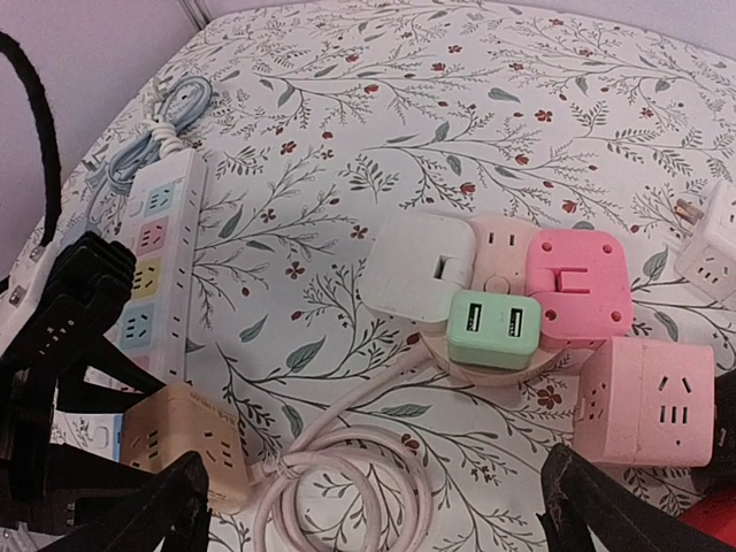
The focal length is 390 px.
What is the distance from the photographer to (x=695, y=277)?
0.645ft

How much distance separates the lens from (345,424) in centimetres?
22.4

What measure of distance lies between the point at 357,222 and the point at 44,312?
0.737 ft

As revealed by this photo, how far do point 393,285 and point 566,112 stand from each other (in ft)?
0.788

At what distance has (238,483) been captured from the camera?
0.594ft

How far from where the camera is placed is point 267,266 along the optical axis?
0.957 feet

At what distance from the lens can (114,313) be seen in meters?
0.108

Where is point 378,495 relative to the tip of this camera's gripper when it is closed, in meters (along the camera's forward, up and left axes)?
(0.108, -0.074, -0.004)

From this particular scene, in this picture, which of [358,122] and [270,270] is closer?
[270,270]

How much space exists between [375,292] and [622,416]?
137mm

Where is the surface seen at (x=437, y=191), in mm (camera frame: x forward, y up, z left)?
(288, 62, -51)

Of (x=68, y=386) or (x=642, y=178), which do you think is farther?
(x=642, y=178)

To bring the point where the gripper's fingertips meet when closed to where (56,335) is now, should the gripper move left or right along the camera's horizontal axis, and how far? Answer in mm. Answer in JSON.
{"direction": "left", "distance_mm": 105}

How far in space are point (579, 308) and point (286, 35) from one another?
516 mm

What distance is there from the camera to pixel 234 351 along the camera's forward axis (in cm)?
26.5

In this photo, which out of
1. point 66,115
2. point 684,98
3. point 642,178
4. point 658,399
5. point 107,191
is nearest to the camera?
point 658,399

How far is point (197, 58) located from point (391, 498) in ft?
2.114

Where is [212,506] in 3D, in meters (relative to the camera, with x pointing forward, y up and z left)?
(0.182, -0.131, 0.088)

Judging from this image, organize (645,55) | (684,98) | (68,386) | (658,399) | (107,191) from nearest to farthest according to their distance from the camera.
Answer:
(658,399) < (68,386) < (684,98) < (645,55) < (107,191)

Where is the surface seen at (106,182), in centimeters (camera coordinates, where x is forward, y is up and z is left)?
(41.4, 11.7, 33.6)

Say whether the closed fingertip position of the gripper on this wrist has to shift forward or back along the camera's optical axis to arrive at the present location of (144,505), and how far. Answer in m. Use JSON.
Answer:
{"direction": "back", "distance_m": 0.030}

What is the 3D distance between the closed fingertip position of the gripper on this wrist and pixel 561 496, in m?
0.049

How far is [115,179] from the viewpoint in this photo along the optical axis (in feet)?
1.191

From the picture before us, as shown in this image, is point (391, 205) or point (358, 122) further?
point (358, 122)

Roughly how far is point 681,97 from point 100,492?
52.9 centimetres

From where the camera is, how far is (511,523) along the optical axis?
0.577 feet

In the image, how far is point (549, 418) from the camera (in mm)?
198
